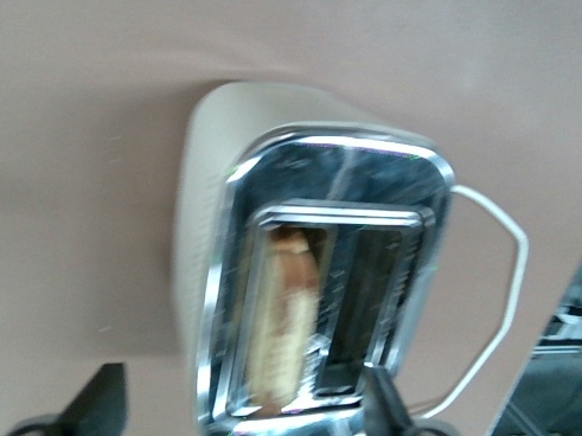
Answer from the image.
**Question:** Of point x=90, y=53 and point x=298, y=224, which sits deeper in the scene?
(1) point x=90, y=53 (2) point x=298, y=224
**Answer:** 1

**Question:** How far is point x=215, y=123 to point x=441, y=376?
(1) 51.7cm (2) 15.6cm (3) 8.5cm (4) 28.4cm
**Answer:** 1

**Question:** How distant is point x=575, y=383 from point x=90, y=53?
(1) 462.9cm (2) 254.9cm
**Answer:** 2

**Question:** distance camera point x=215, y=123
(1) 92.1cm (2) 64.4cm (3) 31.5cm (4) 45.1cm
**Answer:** 3

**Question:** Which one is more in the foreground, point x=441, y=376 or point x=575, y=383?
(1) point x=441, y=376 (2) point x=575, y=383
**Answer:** 1

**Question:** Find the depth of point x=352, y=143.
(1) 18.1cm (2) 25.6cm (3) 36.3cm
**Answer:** 2

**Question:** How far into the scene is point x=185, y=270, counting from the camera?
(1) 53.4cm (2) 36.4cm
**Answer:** 2

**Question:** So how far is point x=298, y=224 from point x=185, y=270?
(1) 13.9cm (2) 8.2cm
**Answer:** 1

